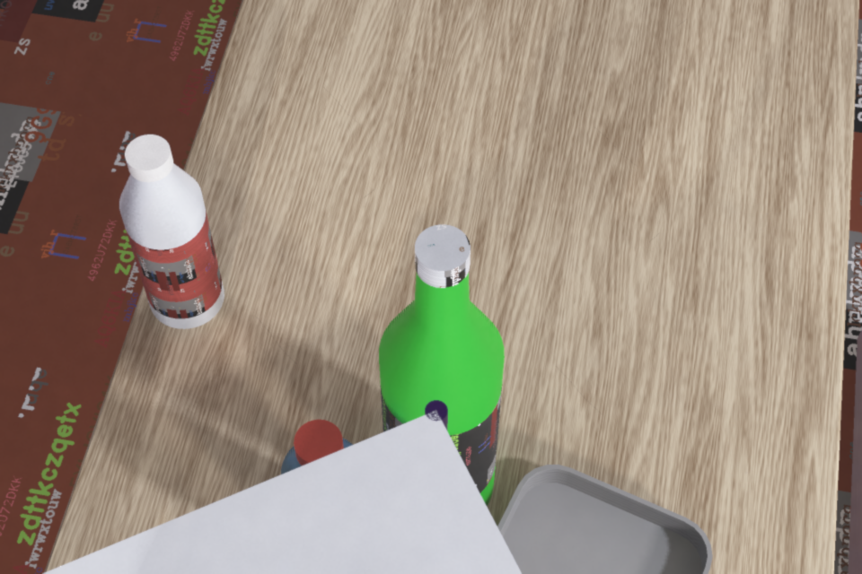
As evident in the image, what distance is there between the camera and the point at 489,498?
1028 mm

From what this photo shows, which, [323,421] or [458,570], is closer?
[458,570]

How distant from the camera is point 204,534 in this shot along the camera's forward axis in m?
0.485

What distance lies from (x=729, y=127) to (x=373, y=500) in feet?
2.600

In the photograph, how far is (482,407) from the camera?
882 millimetres

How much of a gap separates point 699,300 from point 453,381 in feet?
1.092

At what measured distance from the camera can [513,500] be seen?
3.296 feet

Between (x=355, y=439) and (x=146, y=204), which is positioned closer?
(x=146, y=204)

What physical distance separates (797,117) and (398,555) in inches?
32.73

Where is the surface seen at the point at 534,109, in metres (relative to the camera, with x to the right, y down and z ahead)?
(0.086, -0.148, 1.220)

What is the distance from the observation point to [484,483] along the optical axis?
0.987 m

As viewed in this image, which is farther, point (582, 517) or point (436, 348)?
point (582, 517)

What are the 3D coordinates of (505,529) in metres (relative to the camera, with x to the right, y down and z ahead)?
(0.052, 0.168, 1.015)

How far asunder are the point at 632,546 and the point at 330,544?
1.849 feet

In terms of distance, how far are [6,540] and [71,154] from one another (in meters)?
0.558

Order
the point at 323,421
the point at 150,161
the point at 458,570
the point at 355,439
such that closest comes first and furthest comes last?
the point at 458,570, the point at 323,421, the point at 150,161, the point at 355,439

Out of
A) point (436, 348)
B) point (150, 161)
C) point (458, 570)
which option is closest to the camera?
point (458, 570)

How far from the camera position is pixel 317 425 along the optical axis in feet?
2.961

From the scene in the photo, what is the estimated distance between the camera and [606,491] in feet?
3.325

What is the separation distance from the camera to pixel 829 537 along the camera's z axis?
1018 millimetres

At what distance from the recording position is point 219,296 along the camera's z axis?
1.107 m

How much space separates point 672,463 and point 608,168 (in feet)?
0.869

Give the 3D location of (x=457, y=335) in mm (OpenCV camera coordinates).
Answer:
(15, 28, 835)
